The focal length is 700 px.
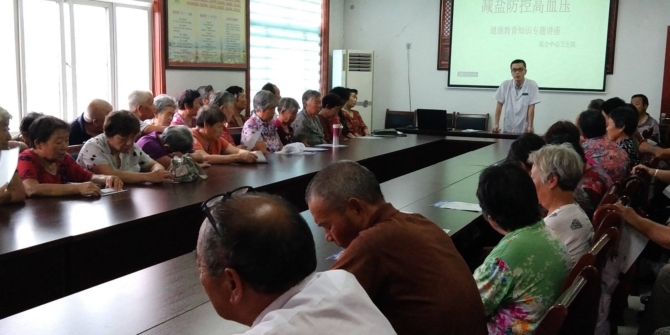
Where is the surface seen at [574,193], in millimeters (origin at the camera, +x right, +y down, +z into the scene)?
(1195, 128, 3429)

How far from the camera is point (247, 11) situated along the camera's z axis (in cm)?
844

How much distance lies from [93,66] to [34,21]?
2.58ft

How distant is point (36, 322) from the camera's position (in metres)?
1.77

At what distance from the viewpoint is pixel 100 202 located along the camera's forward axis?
3.36 m

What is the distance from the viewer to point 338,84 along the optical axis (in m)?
10.6

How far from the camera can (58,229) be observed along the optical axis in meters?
2.77

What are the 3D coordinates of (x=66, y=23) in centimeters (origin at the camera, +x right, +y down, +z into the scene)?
(-243, -131, 644)

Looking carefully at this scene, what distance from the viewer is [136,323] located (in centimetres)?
177

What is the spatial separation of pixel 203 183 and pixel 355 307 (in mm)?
3079

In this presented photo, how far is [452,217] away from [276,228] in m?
2.20

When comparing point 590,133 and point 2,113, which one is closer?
point 2,113

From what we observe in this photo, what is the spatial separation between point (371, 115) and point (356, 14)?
1590 mm

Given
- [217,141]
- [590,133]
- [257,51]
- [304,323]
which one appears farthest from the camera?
[257,51]

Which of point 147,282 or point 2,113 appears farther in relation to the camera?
point 2,113

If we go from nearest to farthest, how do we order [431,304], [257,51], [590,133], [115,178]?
[431,304]
[115,178]
[590,133]
[257,51]

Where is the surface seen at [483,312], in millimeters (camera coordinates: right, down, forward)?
(359, 349, 1659)

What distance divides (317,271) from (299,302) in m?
1.06

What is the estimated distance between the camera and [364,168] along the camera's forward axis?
189cm

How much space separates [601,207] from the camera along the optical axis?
8.26 feet

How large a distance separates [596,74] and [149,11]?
19.6ft

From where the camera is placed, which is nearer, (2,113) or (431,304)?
(431,304)

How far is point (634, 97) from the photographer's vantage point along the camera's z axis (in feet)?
26.1
